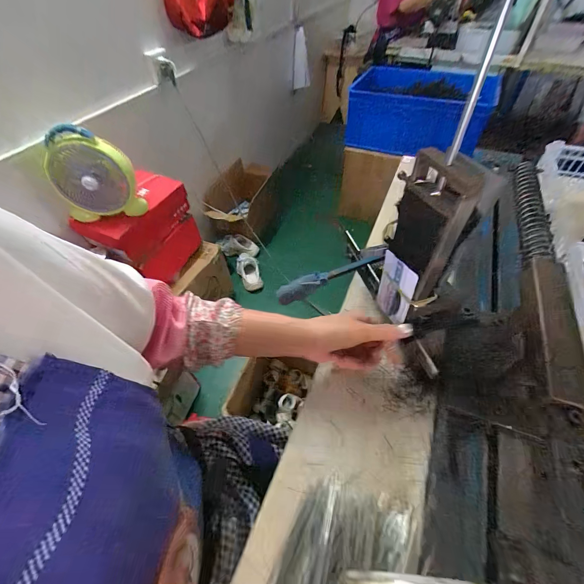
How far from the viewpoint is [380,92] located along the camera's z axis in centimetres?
117.7

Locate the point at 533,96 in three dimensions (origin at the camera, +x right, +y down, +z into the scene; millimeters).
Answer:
(1481, -1200, 1726)

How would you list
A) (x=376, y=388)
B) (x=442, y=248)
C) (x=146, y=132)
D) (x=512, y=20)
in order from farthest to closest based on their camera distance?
1. (x=146, y=132)
2. (x=512, y=20)
3. (x=376, y=388)
4. (x=442, y=248)

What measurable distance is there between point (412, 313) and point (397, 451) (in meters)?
0.169

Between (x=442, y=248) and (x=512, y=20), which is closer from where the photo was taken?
(x=442, y=248)

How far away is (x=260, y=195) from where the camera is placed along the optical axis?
133.4cm

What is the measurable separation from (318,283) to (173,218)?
0.849 meters

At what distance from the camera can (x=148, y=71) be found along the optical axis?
1035 millimetres

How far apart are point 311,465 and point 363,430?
0.251 feet

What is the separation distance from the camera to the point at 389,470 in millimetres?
325

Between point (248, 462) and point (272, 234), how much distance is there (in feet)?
3.903

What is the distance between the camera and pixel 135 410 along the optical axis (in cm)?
21.6

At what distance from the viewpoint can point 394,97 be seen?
1175 mm

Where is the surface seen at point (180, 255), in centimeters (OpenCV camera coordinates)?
(-43.7, -14.4, 110.7)

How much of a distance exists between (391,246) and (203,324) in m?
0.238

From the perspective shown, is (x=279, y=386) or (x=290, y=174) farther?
(x=290, y=174)

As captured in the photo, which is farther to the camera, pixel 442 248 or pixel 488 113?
pixel 488 113

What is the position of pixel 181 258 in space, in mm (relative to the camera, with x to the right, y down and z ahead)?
(-437, -133, 1111)

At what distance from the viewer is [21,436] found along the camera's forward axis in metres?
0.148

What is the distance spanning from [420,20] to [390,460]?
164.8cm

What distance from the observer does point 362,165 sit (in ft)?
4.424

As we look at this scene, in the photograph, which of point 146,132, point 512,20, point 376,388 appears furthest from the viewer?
point 146,132

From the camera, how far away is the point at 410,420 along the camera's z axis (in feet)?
1.170
